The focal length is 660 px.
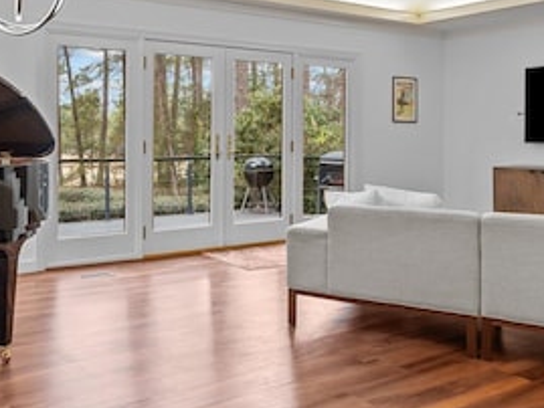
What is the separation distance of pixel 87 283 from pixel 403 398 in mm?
2656

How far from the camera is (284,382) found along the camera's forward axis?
3.09 metres

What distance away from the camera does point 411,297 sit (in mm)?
3687

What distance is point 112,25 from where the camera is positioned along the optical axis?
211 inches

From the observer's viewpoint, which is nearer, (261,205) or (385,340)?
(385,340)

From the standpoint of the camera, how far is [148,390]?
115 inches

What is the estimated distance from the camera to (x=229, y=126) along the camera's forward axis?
20.7 feet

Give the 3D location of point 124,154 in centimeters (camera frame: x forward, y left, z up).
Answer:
(564, 130, 43)

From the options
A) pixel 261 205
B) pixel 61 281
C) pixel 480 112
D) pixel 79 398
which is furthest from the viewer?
pixel 480 112

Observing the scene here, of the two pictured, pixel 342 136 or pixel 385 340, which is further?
pixel 342 136

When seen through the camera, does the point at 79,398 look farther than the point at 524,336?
No

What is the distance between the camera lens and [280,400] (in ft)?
9.48

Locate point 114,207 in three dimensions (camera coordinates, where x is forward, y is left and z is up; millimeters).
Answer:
(5651, 1383, -27)

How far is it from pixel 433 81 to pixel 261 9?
2.74 meters

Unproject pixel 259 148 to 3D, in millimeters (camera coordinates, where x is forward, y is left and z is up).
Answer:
(6631, 141, 565)

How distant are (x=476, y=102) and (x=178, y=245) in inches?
159

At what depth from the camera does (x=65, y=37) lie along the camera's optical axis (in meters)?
5.15

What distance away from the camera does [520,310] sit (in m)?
3.46

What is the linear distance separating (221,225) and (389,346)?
9.71 ft

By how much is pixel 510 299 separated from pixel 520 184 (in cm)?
403

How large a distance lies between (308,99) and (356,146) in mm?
842

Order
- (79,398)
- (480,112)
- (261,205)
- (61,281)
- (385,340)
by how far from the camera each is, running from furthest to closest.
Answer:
(480,112), (261,205), (61,281), (385,340), (79,398)

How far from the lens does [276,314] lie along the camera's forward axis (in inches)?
166
